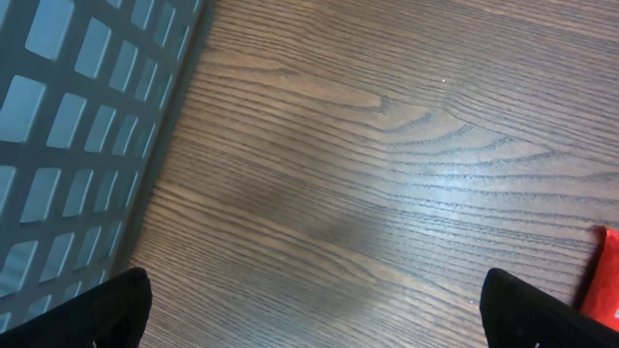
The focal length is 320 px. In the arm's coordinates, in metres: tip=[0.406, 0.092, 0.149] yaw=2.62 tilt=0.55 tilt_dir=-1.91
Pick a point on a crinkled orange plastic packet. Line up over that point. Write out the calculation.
Crinkled orange plastic packet: at (601, 304)
Going straight down, the gripper lands at: (330, 233)
Offset right in the image ≈ 0.181 m
Offset up in the image ≈ -0.042 m
Image right, in the arm's axes = (cos(yaw), sin(yaw)) = (cos(2.62), sin(2.62)) = (-0.867, 0.498)
Image up, in the arm's axes = (-sin(yaw), cos(yaw)) = (-0.498, -0.867)
Move = offset right × image right + offset up × image up = 0.181 × (-0.867, 0.498) + (-0.042) × (-0.498, -0.867) = (-0.136, 0.127) m
Target = tip + move = (0.406, 0.092) + (-0.136, 0.127) = (0.270, 0.219) m
Length of the move = √((-0.136)² + 0.127²) = 0.186 m
Lined up already (within 0.02 m)? 0.186 ≥ 0.02, so no
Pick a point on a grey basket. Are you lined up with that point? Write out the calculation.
Grey basket: at (100, 54)
Going straight down, the gripper lands at: (330, 233)
Offset right in the image ≈ -0.104 m
Offset up in the image ≈ 0.093 m
Image right, in the arm's axes = (cos(yaw), sin(yaw)) = (cos(2.62), sin(2.62)) = (-0.867, 0.498)
Image up, in the arm's axes = (-sin(yaw), cos(yaw)) = (-0.498, -0.867)
Move = offset right × image right + offset up × image up = -0.104 × (-0.867, 0.498) + 0.093 × (-0.498, -0.867) = (0.044, -0.132) m
Target = tip + move = (0.406, 0.092) + (0.044, -0.132) = (0.450, -0.040) m
Length of the move = √(0.044² + (-0.132)²) = 0.139 m
Lined up (within 0.02 m)? 0.139 ≥ 0.02, so no
